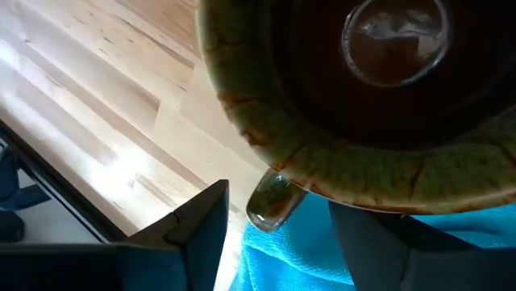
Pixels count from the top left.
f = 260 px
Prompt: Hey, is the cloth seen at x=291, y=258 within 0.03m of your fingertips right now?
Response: No.

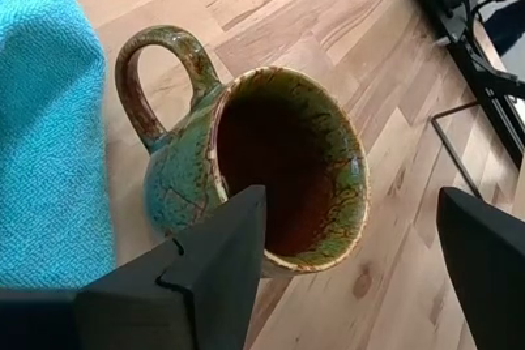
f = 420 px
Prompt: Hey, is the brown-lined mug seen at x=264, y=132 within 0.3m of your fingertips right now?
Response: Yes.

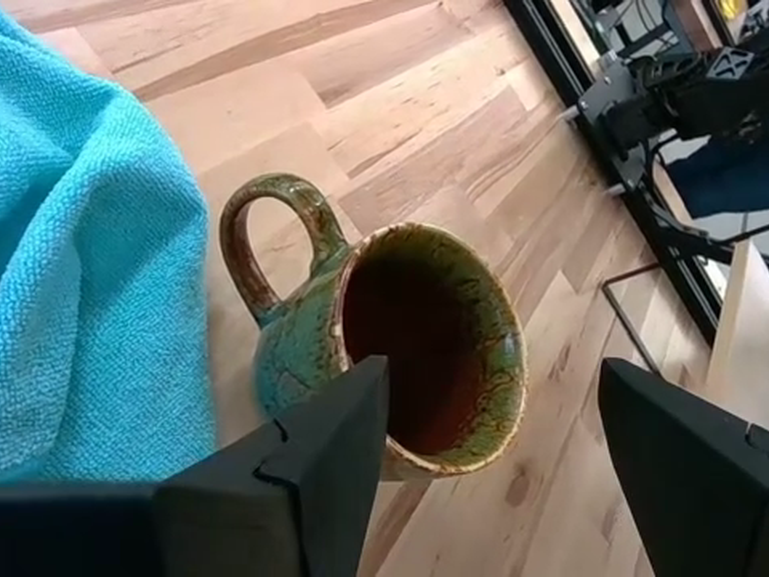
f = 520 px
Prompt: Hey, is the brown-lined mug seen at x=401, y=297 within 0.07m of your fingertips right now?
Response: No.

